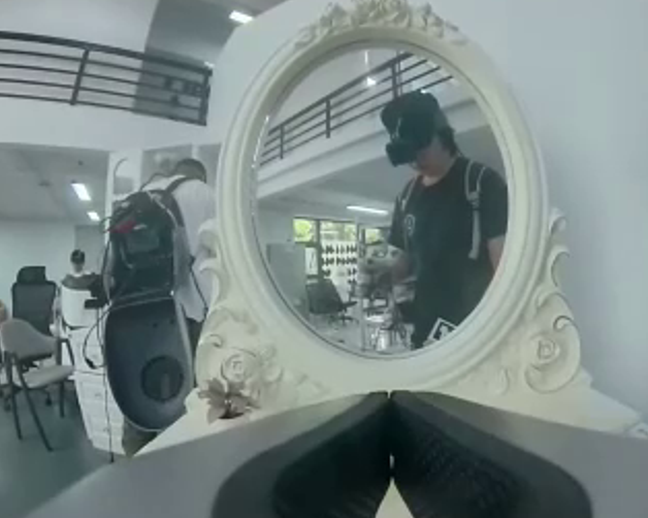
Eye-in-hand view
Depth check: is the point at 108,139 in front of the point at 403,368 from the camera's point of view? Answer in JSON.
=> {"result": false}
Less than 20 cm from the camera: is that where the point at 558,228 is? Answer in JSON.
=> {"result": false}
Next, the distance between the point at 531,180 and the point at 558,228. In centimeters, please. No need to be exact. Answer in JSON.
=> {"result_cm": 13}
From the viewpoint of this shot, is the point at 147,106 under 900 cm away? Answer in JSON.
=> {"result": true}
